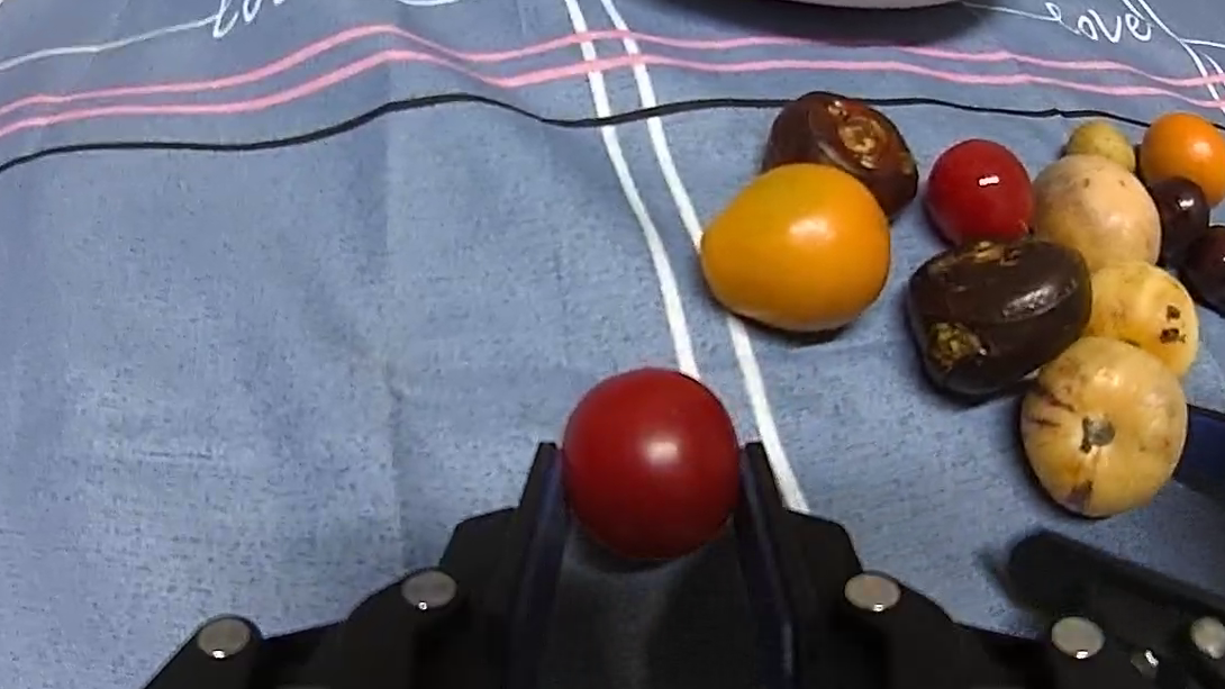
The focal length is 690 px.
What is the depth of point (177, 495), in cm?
11.7
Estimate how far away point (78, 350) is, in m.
0.13
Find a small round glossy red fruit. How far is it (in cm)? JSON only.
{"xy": [651, 462], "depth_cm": 10.5}
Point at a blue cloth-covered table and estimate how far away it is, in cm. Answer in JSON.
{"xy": [199, 302], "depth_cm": 14.4}
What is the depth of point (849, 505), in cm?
13.4
